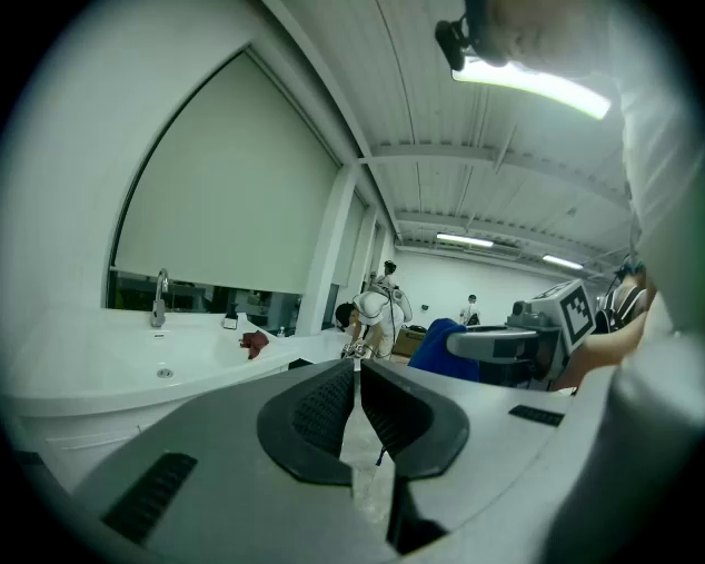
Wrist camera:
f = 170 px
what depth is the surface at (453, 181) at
1.87 m or so.
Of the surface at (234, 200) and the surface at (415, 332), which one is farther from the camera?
The surface at (415, 332) is more distant.
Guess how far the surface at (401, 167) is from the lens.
Roughly 1.91 m from the viewpoint.
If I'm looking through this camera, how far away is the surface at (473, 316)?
Roughly 3.22 m.
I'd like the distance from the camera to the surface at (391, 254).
Around 3.97 m.
